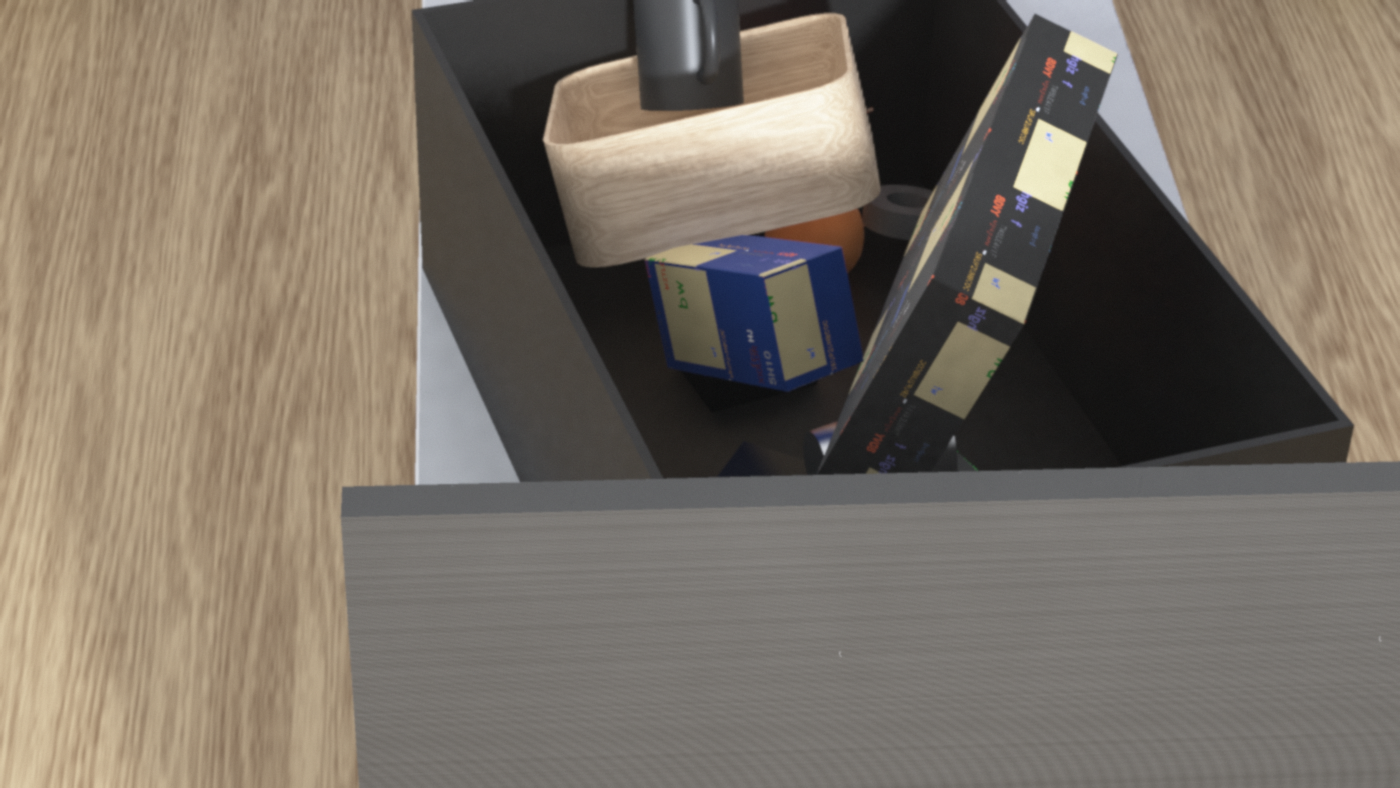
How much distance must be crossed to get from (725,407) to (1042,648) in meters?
0.727

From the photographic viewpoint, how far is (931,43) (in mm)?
2154

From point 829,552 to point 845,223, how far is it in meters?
0.849

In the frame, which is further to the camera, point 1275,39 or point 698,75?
point 1275,39

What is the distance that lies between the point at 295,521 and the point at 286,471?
0.081 metres

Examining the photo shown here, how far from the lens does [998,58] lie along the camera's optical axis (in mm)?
2040

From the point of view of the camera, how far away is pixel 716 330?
1.827m

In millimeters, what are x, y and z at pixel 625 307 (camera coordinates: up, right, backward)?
(63, -54, -2094)

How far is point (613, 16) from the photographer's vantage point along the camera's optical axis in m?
2.045

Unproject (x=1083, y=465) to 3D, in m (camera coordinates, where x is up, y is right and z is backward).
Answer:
(-0.049, 0.261, -1.967)

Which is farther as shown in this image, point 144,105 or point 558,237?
point 144,105

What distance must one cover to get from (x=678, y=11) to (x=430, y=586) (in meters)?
0.800

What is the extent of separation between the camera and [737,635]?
127.9cm

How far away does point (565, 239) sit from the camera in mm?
2150

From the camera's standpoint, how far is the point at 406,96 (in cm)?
357.4

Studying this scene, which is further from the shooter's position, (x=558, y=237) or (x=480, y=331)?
(x=558, y=237)

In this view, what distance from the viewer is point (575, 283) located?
211.6cm
